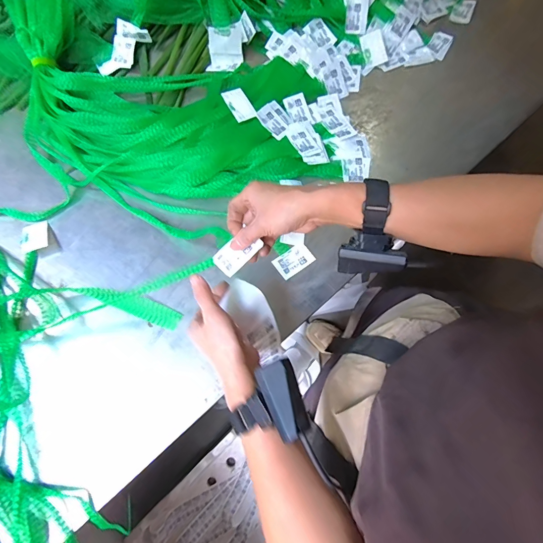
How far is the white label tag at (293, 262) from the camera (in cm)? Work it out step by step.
Edges: (278, 272), (309, 250)
Real size ~ 6.0 cm
Size in the image = sqrt((309 - 278)**2 + (272 - 250)**2) = 38 px
Focal length ~ 340 px
Distance from the camera = focal length * real size / size in the image = 340 * 6.0 / 38 = 53.7 cm
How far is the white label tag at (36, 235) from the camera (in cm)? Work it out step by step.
Edges: (46, 221), (23, 253)
Real size ~ 6.4 cm
Size in the image = sqrt((46 - 23)**2 + (253 - 221)**2) = 39 px
Distance from the camera = focal length * real size / size in the image = 340 * 6.4 / 39 = 55.8 cm
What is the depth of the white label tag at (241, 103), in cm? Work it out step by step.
Edges: (230, 90), (249, 120)
Real size ~ 5.9 cm
Size in the image = sqrt((249 - 230)**2 + (120 - 90)**2) = 36 px
Distance from the camera = focal length * real size / size in the image = 340 * 5.9 / 36 = 55.7 cm
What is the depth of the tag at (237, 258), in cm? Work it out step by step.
Edges: (223, 273), (259, 239)
Real size ~ 6.1 cm
Size in the image = sqrt((259 - 223)**2 + (273 - 239)**2) = 50 px
Distance from the camera = focal length * real size / size in the image = 340 * 6.1 / 50 = 41.5 cm
